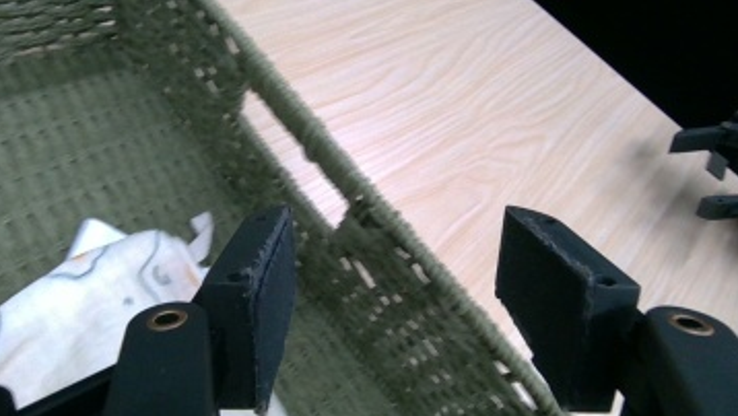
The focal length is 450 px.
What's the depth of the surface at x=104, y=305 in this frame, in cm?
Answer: 20.6
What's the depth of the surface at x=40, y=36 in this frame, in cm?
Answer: 28.0
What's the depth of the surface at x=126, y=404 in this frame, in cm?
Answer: 5.1
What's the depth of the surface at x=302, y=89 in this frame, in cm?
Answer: 35.8
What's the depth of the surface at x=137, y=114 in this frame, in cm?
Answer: 28.9
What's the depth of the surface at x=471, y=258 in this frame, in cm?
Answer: 32.6
